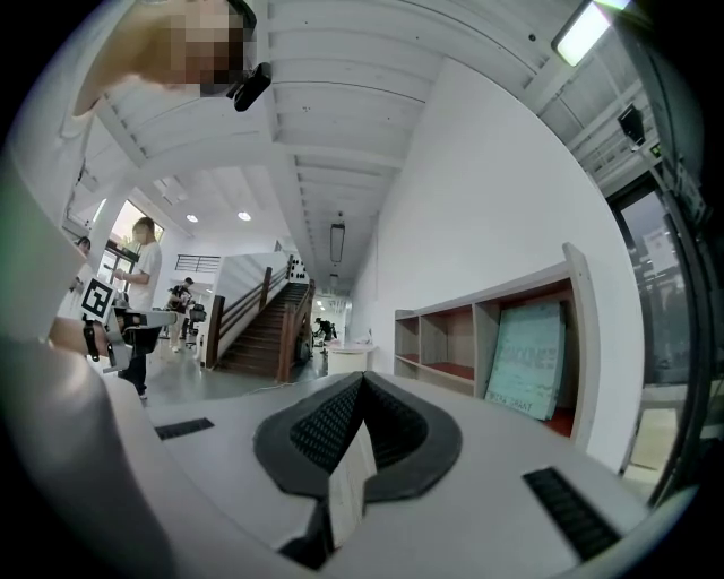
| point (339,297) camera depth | 6.17 metres |
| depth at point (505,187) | 0.43 metres |
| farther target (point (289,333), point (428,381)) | point (289,333) |
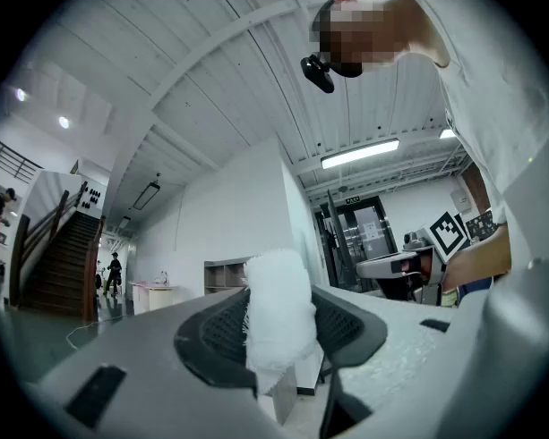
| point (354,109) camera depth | 1.35 metres |
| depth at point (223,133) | 1.61 metres |
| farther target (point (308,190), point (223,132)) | point (308,190) |
